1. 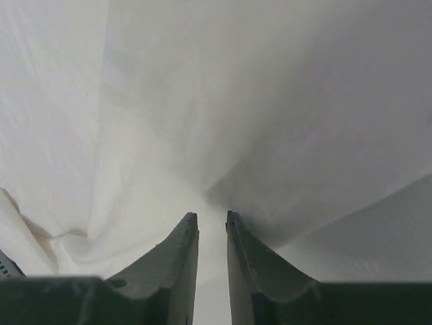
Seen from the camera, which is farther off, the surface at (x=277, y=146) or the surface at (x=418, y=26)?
the surface at (x=277, y=146)
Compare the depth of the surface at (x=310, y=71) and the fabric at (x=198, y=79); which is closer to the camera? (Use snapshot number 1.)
the surface at (x=310, y=71)
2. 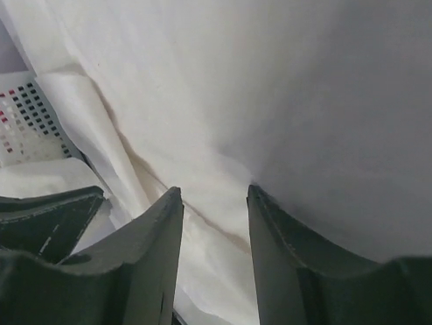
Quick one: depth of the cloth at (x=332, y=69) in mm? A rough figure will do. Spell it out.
eighty-two millimetres
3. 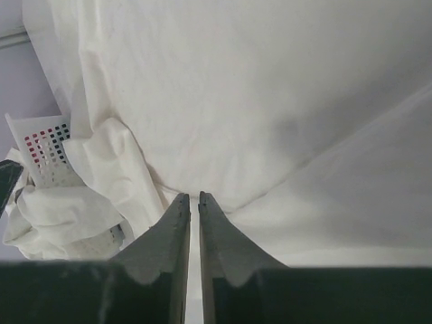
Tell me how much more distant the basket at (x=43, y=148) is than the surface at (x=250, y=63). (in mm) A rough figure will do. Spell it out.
four hundred thirty-nine millimetres
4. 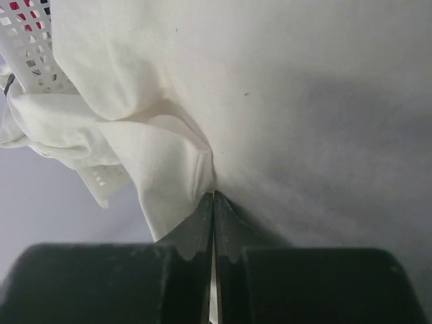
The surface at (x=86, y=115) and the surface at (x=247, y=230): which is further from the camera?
the surface at (x=86, y=115)
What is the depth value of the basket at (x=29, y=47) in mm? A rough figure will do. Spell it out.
two hundred eighty-one millimetres
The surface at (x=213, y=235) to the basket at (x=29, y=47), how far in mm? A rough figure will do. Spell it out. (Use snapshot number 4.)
three hundred eighteen millimetres
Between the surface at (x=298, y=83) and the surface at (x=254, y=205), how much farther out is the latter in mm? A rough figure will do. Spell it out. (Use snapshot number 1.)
thirty-seven millimetres
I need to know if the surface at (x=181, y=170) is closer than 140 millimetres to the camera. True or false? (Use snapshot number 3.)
false
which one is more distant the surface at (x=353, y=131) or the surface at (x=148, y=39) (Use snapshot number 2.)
the surface at (x=148, y=39)
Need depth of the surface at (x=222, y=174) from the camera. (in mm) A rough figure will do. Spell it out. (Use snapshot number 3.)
two hundred twenty-nine millimetres
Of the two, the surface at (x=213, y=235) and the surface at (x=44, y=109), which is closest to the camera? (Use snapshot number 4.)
the surface at (x=213, y=235)
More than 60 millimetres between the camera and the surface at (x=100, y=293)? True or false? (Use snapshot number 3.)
false
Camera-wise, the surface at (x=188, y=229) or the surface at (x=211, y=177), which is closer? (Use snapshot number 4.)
the surface at (x=188, y=229)
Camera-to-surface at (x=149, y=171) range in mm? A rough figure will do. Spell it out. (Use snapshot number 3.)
three hundred fifty-nine millimetres
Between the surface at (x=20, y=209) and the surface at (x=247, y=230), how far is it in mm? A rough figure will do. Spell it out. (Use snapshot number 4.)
six hundred seventy-nine millimetres
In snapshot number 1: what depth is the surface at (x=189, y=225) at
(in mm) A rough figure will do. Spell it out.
one hundred twenty-one millimetres
